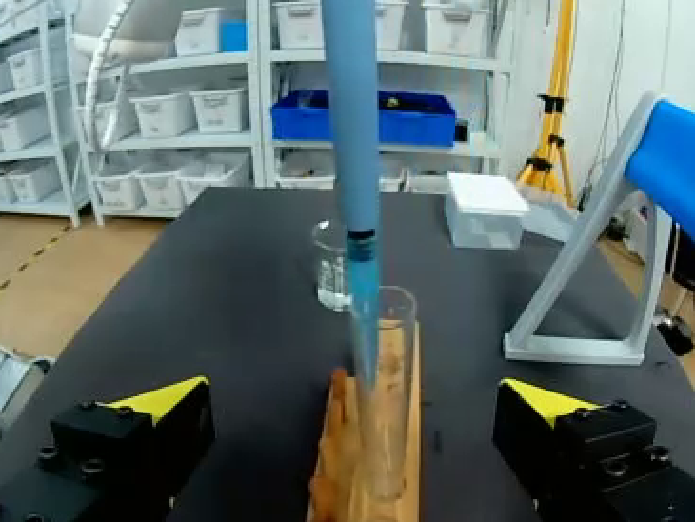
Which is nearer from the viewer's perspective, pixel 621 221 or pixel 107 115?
pixel 107 115

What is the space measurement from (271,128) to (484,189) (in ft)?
4.883

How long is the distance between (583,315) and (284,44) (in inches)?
68.15

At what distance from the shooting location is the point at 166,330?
0.403 m

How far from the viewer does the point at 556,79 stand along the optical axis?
148.4 centimetres

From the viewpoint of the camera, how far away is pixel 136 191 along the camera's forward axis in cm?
206.1

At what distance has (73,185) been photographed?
218.1 centimetres

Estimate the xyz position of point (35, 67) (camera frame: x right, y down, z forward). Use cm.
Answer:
(-193.7, -115.3, 169.5)

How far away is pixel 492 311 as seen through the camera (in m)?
0.436

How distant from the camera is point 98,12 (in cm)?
22.6

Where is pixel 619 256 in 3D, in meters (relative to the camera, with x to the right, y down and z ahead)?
(1.612, -0.011, 1.993)

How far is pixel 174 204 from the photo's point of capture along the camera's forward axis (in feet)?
6.792

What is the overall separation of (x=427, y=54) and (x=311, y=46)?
532 millimetres

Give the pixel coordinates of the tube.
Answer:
[393,387]

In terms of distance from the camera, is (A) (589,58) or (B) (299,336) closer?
(B) (299,336)

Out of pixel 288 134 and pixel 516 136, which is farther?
pixel 516 136

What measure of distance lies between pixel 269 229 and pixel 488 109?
194.0cm

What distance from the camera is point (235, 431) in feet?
0.995
